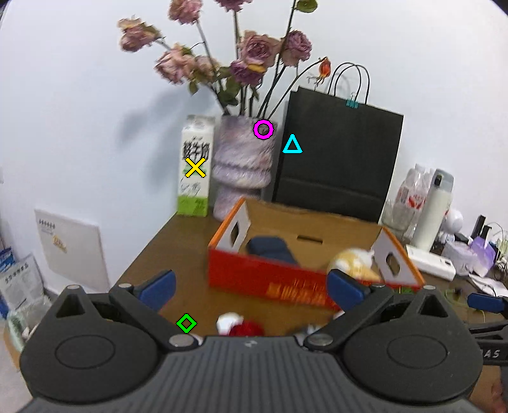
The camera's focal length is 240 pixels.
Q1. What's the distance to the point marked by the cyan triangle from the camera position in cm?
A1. 47.6

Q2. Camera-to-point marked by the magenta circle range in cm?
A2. 45.8

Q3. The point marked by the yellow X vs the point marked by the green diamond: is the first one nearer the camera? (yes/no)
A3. No

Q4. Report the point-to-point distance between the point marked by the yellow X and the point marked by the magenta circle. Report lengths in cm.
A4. 17.4

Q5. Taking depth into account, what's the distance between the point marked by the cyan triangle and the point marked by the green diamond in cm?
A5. 39.0

